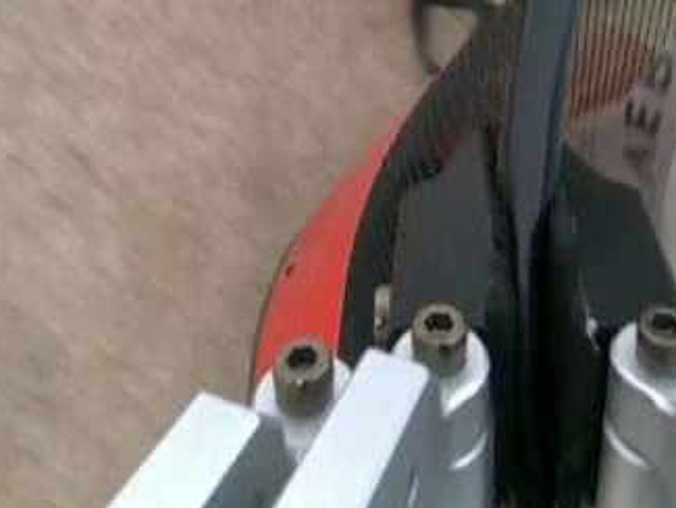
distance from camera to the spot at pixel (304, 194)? 39.6 centimetres or so.
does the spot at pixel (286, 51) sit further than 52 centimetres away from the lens nope
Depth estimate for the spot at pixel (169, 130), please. Its depth is about 38.2 centimetres.
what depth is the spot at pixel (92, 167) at 37.2 centimetres from the camera.
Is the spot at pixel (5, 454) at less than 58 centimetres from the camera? yep
